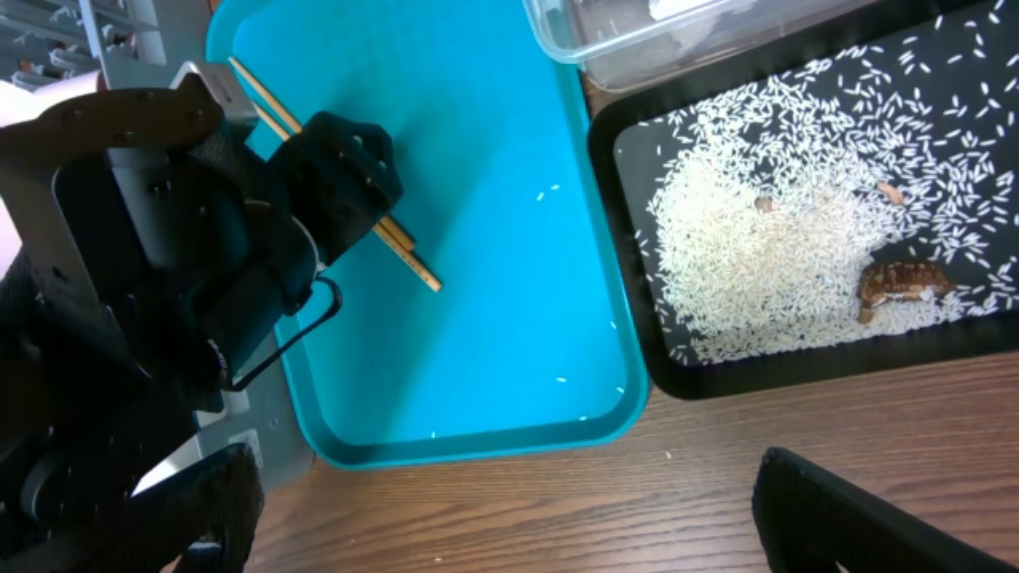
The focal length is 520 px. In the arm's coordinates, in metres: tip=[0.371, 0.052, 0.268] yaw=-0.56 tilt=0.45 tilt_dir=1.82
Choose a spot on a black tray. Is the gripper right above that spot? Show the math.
Black tray: pixel (964, 339)
Where the gripper would land: (636, 291)
Offset right in the picture ≈ 0.176 m
Offset up in the picture ≈ -0.017 m
Picture right, in the arm's axes = (cos(yaw), sin(yaw)) = (cos(-0.56), sin(-0.56)) = (0.847, -0.531)
Picture up, in the arm's axes = (-sin(yaw), cos(yaw)) = (0.531, 0.847)
Move = offset right × picture right + offset up × picture up = 0.176 × (0.847, -0.531) + (-0.017) × (0.531, 0.847) = (0.140, -0.108) m
Target = tip + move = (0.371, 0.052) + (0.140, -0.108) = (0.511, -0.056) m
Distance to move = √(0.140² + (-0.108)²) = 0.177 m
Lined up (within 0.02 m)? 0.177 ≥ 0.02, so no
